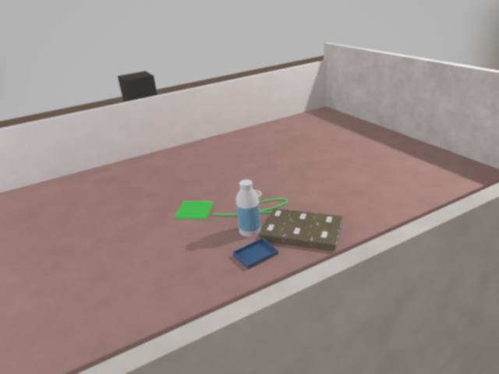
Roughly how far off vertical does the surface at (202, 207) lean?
90 degrees

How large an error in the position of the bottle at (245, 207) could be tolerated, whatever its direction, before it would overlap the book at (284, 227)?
1.2 centimeters

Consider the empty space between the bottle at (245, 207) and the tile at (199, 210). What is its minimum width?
10.7 centimeters

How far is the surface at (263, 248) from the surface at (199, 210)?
25.5 centimeters

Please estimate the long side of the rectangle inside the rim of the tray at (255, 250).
8.1 centimeters

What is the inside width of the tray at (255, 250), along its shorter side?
5.9 centimeters

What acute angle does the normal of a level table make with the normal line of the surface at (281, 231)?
0 degrees

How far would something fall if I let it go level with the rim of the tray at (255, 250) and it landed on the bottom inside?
1.1 centimeters

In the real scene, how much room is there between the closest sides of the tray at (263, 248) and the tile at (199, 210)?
17.9 centimeters

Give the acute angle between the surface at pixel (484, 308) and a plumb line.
0 degrees

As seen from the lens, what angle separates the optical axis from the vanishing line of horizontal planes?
29 degrees

